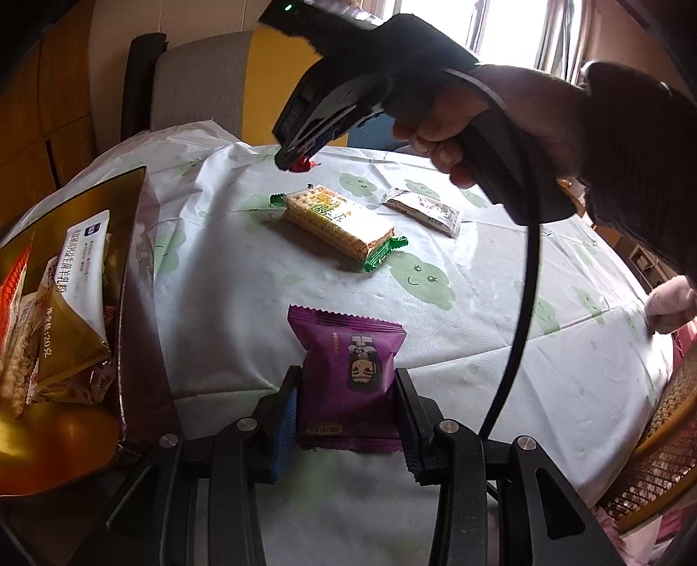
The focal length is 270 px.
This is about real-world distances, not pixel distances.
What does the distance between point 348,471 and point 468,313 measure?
0.135m

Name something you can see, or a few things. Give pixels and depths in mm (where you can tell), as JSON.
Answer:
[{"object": "red candy", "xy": [305, 163]}, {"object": "white wrapped bar", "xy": [423, 211], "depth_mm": 261}, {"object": "purple snack packet", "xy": [351, 370], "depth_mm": 104}, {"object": "wicker chair", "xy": [654, 457]}, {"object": "cracker pack", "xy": [338, 224], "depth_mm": 194}]

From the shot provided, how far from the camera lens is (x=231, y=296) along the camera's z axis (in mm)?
156

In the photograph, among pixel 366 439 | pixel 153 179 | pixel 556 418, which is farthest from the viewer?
pixel 153 179

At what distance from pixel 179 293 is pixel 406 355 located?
150mm

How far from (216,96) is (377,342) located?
39.42 inches

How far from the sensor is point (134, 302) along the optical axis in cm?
9.2

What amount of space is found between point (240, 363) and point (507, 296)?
211 mm

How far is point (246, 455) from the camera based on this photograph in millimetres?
64

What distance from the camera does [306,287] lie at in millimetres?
170

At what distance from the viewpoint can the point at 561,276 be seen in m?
0.256

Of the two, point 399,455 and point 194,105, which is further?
point 194,105

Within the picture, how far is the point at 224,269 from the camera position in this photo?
17.1 cm

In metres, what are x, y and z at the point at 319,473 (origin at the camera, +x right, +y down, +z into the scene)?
(-0.011, 0.072, 0.097)

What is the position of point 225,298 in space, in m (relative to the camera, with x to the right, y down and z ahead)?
(-0.075, -0.003, 0.154)

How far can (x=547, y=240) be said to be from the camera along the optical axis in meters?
0.321

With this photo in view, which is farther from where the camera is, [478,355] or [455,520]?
[478,355]

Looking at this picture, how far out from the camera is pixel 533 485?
0.044m
